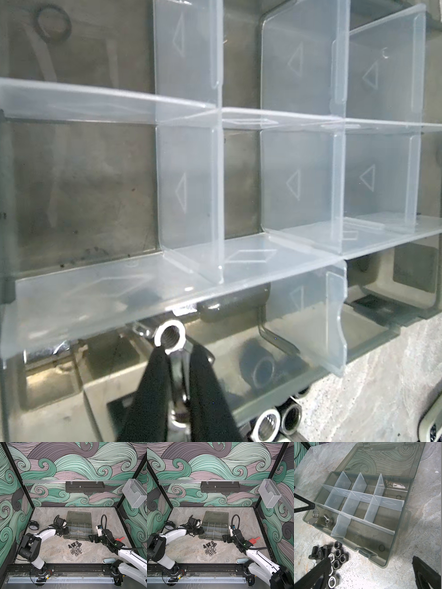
**how far is the hand from the long translucent divider at pixel 109,305 at the finger tips
(in centimetres) Round it. Just the number.**
3

